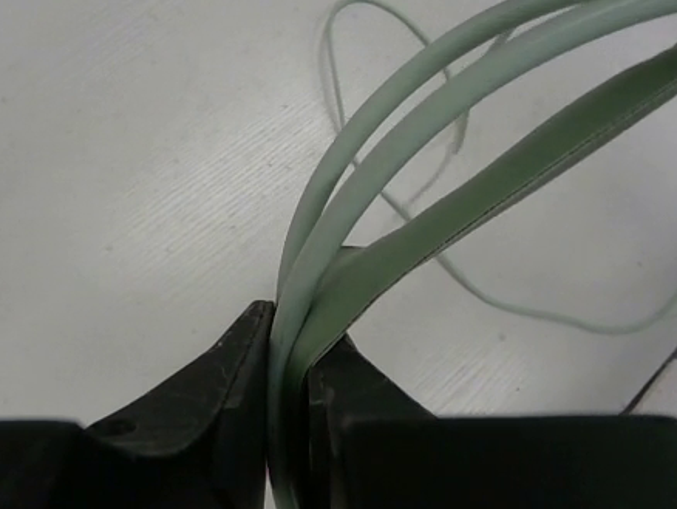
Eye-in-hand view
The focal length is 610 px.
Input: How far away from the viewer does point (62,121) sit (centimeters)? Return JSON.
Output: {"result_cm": 43.2}
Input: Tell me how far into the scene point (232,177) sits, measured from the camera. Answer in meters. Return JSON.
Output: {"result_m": 0.456}
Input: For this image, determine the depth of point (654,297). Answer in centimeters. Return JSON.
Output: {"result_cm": 52.9}
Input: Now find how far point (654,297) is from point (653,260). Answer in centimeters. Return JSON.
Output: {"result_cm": 3.3}
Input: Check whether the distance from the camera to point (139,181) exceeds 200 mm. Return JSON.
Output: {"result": true}
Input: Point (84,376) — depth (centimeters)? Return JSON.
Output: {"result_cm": 40.9}
